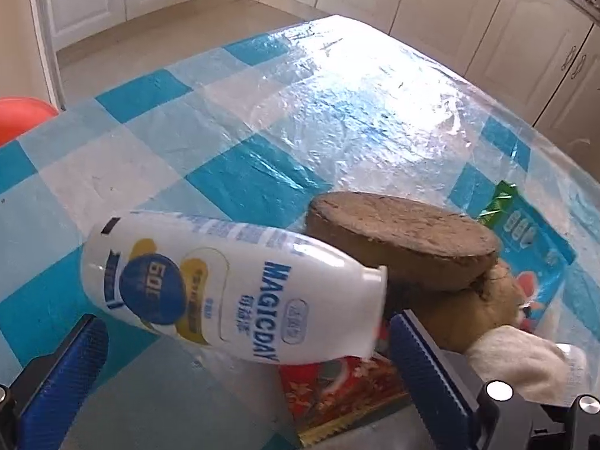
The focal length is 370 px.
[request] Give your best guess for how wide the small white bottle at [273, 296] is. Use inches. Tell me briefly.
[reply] About 1.4in.
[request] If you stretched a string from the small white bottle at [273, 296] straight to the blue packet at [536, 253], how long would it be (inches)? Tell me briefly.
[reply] About 7.1in.
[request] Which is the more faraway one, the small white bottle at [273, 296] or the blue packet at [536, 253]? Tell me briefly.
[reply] Farther: the blue packet
